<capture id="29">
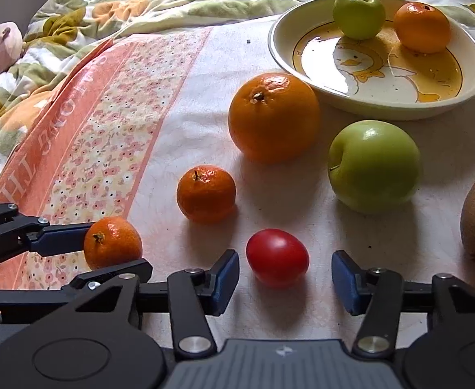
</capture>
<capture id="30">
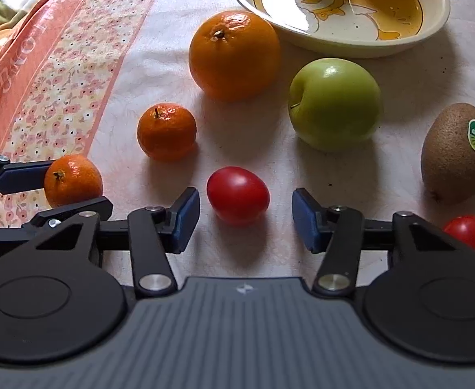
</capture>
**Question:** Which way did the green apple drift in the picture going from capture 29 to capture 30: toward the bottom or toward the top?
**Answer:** toward the top

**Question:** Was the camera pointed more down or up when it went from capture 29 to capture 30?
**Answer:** down

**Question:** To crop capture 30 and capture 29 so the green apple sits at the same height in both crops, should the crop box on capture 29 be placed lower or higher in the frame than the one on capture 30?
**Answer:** lower

